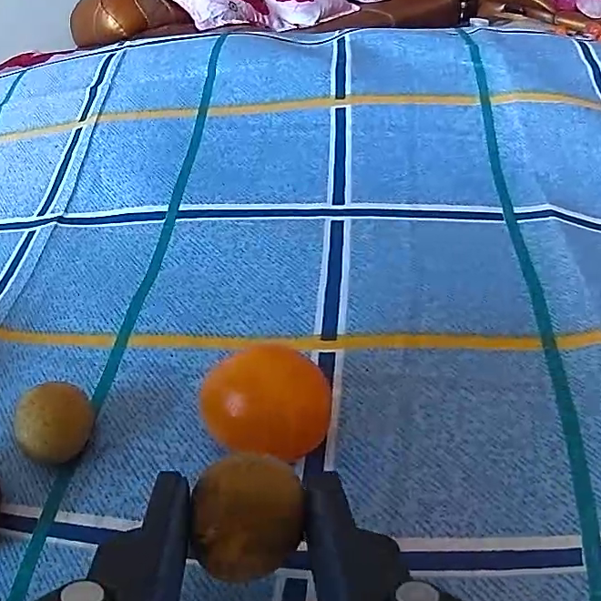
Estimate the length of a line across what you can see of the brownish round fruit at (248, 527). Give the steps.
Actual size ≈ 2.7 cm
Edge pixels: (248, 453), (248, 581)
Size in pixels = 581 - 453 = 128 px
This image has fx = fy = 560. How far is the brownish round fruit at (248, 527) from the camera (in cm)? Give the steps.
Distance from the camera = focal length × actual size / size in pixels = 560 × 2.7 / 128 = 11.8 cm
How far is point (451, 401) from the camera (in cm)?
16.5
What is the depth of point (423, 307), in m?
0.20
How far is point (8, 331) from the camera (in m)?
0.23
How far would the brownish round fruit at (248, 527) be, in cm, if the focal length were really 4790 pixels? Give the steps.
Distance from the camera = focal length × actual size / size in pixels = 4790 × 2.7 / 128 = 101.0 cm
